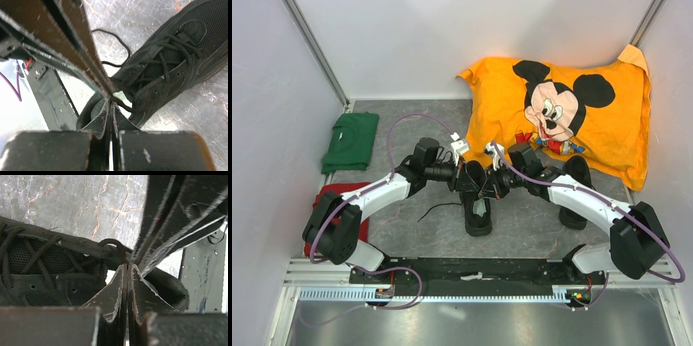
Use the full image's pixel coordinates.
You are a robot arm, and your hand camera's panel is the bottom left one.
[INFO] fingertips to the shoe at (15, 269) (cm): 8.6
